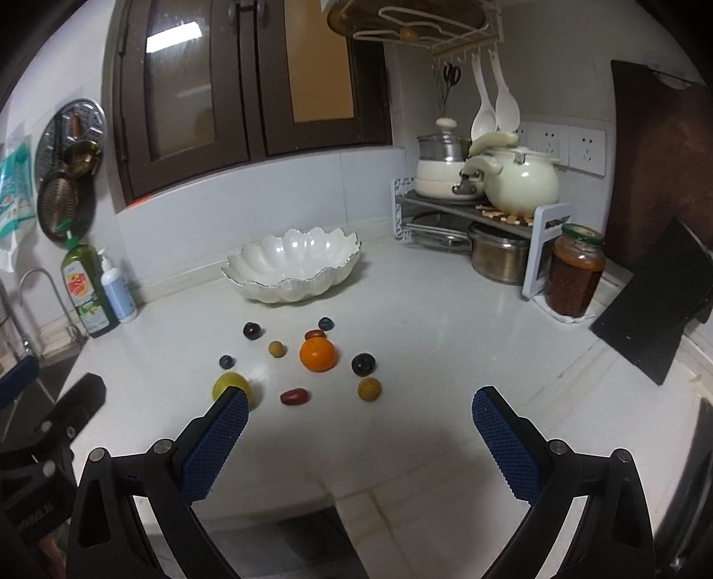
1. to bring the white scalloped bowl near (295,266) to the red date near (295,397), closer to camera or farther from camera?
Closer.
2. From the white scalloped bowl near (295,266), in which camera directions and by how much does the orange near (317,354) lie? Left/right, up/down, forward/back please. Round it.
Right: 10 centimetres; down: 15 centimetres; back: 29 centimetres.
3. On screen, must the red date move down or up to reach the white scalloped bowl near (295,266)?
Up.
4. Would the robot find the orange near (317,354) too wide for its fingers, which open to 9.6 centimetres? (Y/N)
N.
